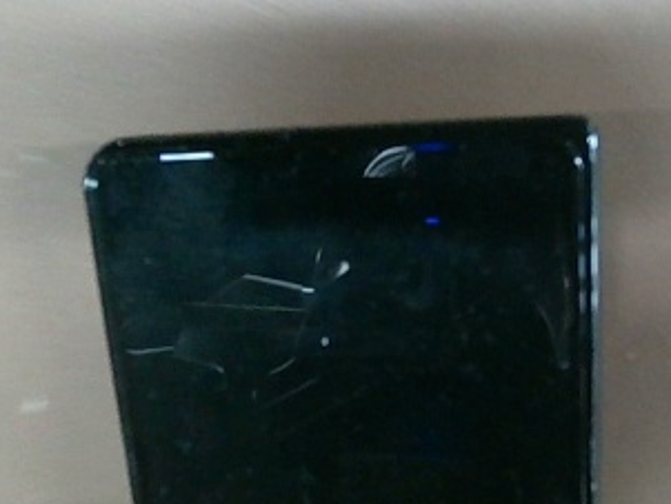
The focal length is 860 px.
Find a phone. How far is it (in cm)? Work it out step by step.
Position in the image: (354, 311)
Opposite edges: (132, 476), (592, 476)
Size in the image = 592 - 132 = 460 px
Physical size ≈ 6.8 cm
Depth = focal length * physical size / size in the image = 860 * 6.8 / 460 = 12.7 cm
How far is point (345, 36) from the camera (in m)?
0.13
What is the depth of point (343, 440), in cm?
12.4
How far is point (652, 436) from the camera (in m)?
0.15
